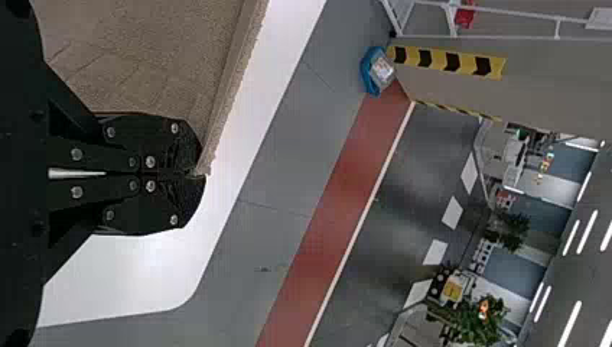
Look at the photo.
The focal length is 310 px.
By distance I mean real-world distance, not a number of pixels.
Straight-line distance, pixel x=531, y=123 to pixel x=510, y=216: 12.02m.
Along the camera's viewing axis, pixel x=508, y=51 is 1.89m out.
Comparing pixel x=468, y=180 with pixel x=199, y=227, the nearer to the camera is pixel x=199, y=227.
